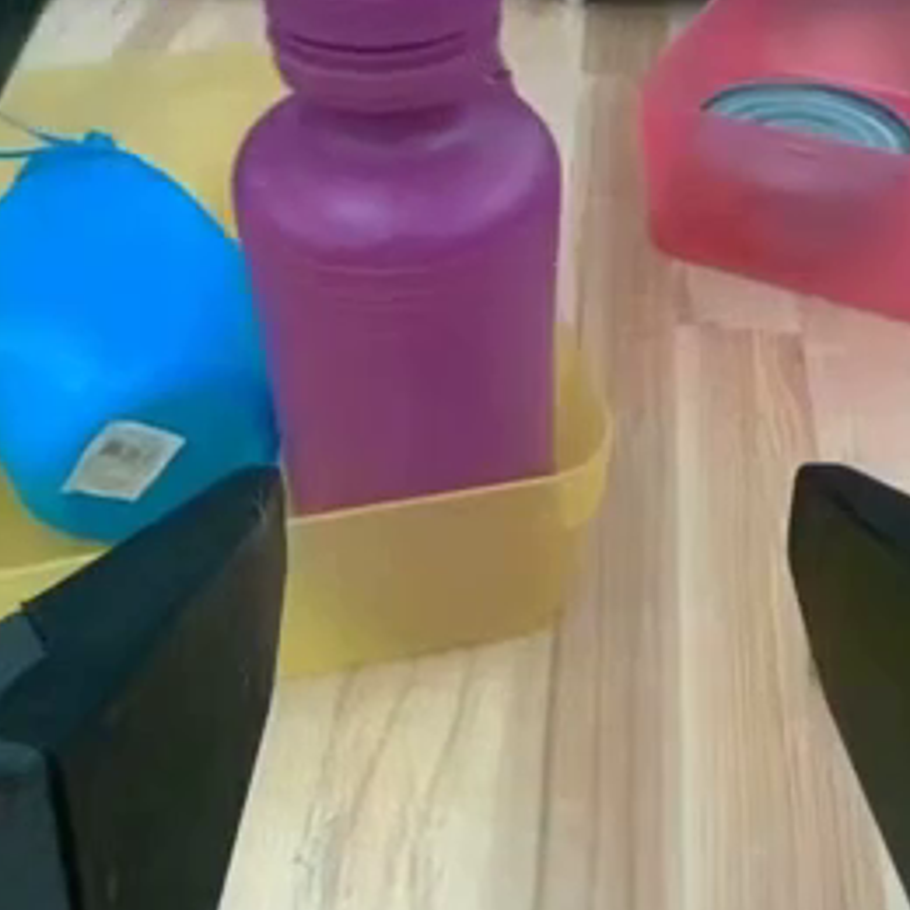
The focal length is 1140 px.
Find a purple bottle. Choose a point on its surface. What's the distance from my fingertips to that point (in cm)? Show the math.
Where the fingertips would meet: at (560, 516), depth ≈ 11.0 cm
Purple bottle: at (397, 162), depth ≈ 23.6 cm
Forward = object depth - fingertip depth = 23.6 - 11.0 = 12.6 cm
Right of the fingertips ≈ -2.2 cm
Down from the fingertips ≈ -5.1 cm
Distance = sqrt(forward^2 + right^2 + down^2) = sqrt(12.6^2 + (-2.2)^2 + (-5.1)^2) = 13.8 cm
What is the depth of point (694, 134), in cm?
40.4
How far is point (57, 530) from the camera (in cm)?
33.5
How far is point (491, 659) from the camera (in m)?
0.30
